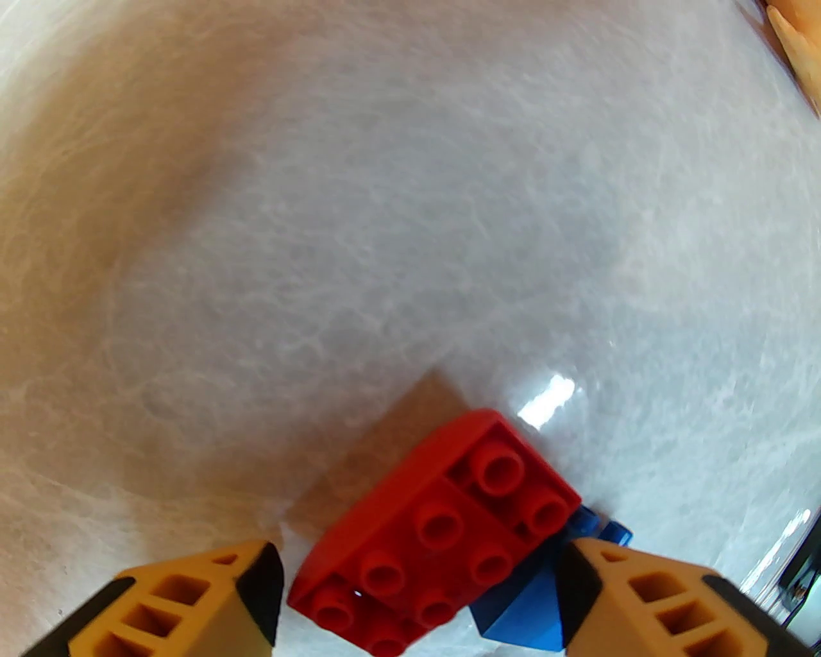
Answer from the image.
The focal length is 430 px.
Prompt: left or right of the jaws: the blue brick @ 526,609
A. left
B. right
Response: B

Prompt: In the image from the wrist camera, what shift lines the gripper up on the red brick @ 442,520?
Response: Right 1.2 cm, up 1.4 cm

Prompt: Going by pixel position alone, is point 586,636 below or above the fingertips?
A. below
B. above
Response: A

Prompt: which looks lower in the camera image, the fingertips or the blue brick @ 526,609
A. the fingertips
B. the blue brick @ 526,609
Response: B

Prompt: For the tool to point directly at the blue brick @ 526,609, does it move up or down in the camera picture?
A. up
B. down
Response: B

